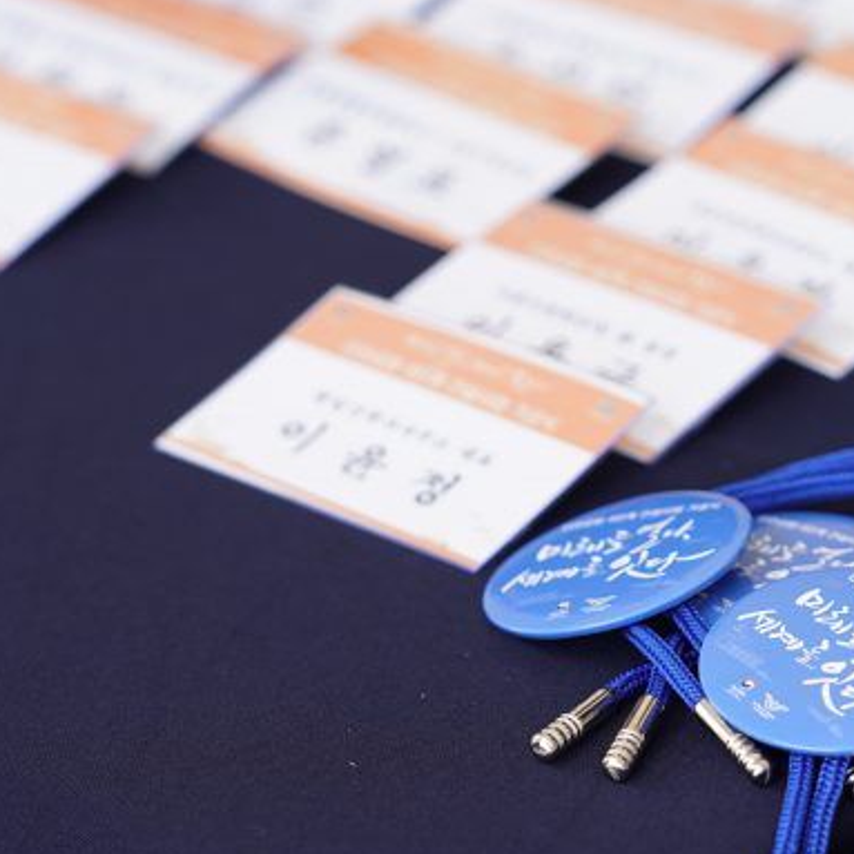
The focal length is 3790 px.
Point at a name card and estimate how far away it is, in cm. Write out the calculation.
Pixel: (404, 429)
Edge pixels: (183, 415), (614, 442)
Apparent span = √((614 - 183)² + (442 - 415)²) = 432 px
True span ≈ 9.9 cm
Distance from the camera = focal length × true span / apparent span = 3790 × 9.9 / 432 = 86.9 cm
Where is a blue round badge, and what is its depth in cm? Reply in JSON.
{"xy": [843, 661], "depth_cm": 77.1}
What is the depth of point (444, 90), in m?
0.995
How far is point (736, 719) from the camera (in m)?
0.762
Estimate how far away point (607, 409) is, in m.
0.862
